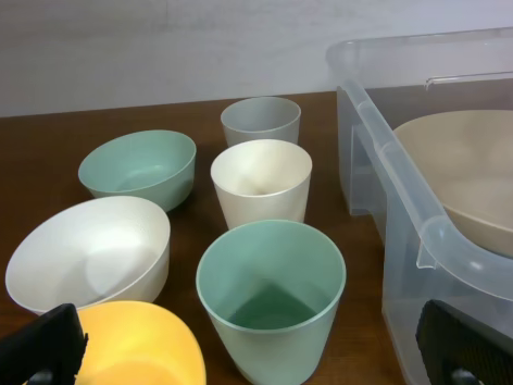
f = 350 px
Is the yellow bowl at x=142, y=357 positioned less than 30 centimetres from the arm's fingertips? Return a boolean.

True

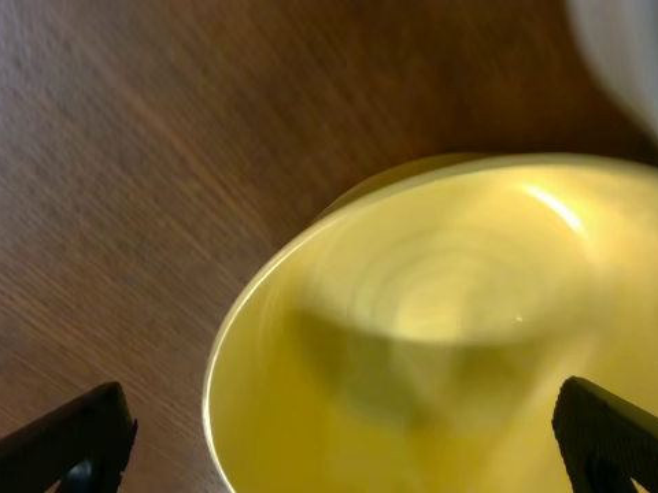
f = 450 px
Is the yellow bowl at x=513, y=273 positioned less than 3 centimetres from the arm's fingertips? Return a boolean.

False

